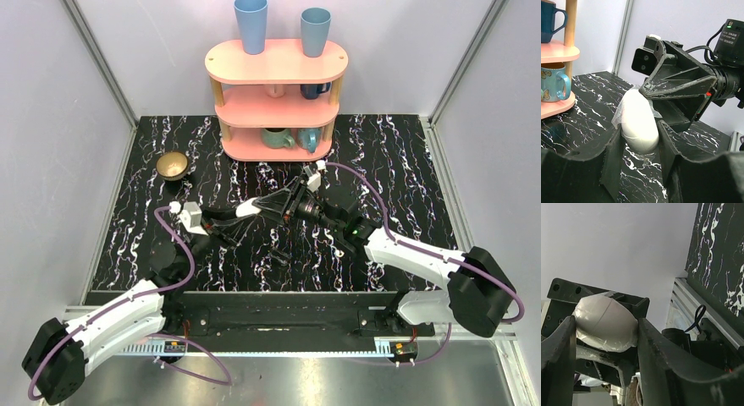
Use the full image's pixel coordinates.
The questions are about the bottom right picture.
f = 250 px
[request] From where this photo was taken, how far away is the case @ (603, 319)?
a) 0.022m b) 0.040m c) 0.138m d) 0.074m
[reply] c
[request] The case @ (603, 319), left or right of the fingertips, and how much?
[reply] left: 0.003m
